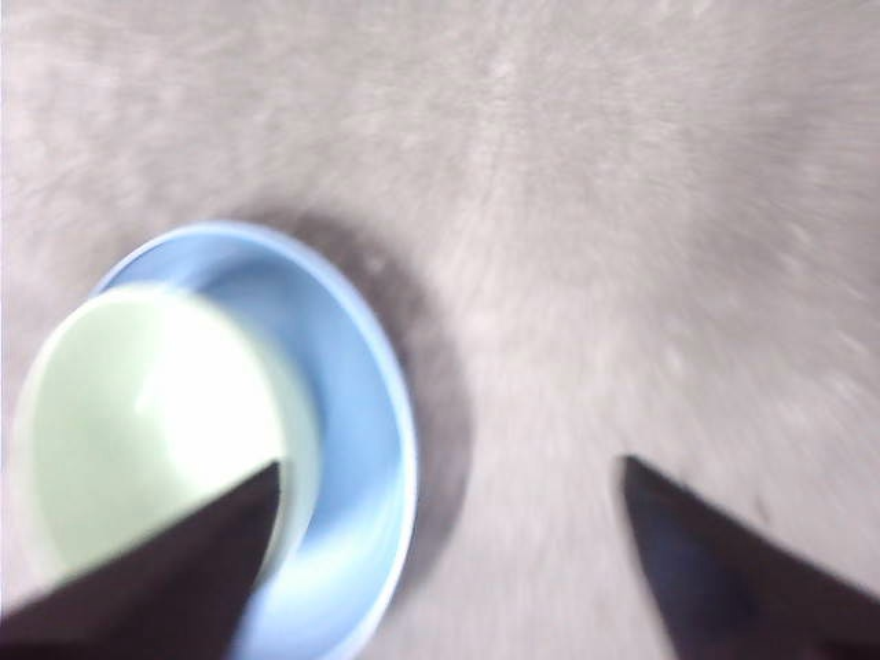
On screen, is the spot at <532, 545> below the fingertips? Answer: yes
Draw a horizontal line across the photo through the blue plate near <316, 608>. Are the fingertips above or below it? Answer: above
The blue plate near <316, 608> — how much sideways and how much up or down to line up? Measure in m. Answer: 0.057 m left / 0.131 m down
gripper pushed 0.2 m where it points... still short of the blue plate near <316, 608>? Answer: no
